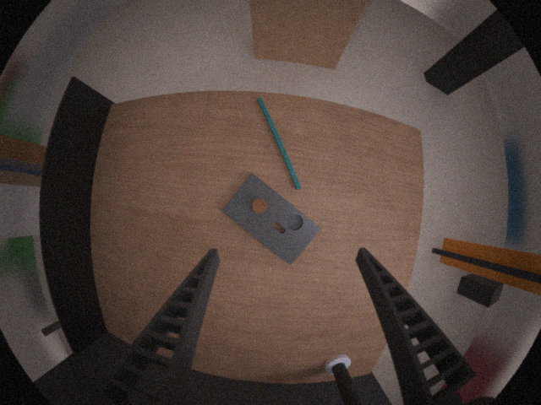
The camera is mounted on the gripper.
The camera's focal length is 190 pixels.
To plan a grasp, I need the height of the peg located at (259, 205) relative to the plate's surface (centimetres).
approx. 2.0 centimeters
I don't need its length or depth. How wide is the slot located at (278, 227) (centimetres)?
approx. 1.4 centimeters
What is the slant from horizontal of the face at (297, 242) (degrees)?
approx. 0 deg
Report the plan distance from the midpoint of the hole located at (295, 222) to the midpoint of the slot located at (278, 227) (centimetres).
approx. 3.9 centimeters
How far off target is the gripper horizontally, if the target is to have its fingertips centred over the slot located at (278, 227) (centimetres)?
approx. 2.3 centimeters
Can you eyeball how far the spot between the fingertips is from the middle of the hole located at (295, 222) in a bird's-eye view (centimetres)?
approx. 4.6 centimeters
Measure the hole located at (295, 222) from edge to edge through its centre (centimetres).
approx. 3.7 centimeters
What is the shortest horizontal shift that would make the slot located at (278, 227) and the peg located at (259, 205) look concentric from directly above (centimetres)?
approx. 6.5 centimeters
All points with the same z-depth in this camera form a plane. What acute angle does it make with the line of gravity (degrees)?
approx. 89 deg
